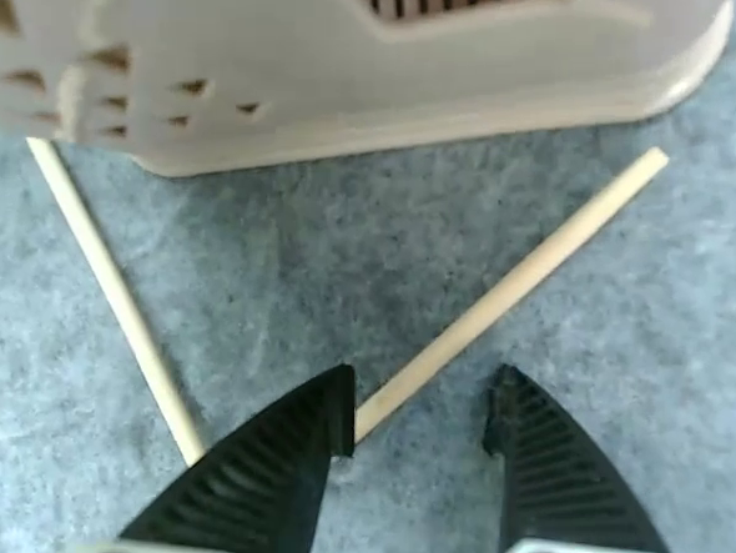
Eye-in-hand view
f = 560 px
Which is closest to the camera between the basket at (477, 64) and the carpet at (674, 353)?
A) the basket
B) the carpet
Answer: A
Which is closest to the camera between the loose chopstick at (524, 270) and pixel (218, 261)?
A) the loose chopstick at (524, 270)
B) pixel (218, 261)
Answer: A
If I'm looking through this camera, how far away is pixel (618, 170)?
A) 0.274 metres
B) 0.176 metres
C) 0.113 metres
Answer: C
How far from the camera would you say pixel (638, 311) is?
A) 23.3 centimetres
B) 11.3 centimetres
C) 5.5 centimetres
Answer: B
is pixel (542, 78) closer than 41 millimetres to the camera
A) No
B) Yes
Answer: A
